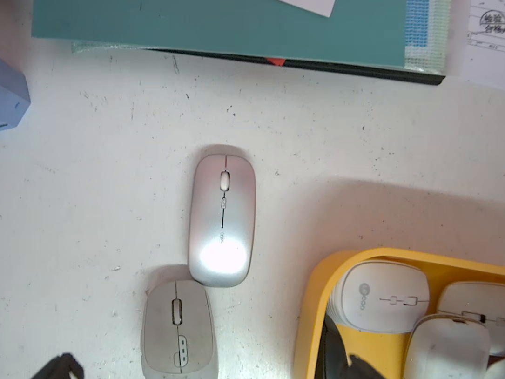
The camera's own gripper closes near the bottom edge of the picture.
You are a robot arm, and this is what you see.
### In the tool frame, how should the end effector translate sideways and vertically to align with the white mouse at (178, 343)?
left by 2.3 cm and down by 12.3 cm

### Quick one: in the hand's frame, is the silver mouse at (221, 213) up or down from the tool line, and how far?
down by 4.2 cm

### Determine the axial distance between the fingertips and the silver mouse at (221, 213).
around 17.1 cm

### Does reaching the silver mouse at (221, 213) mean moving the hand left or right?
right

